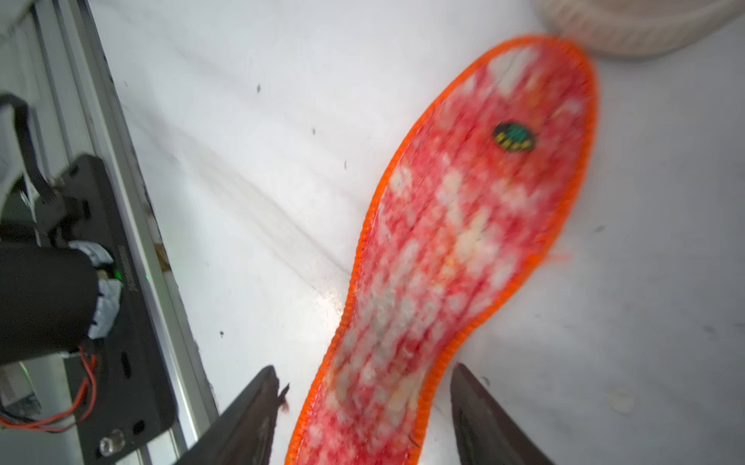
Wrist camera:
Which would be closer to the fingertips, the small dark green sticker or the insole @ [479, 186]?
Answer: the insole
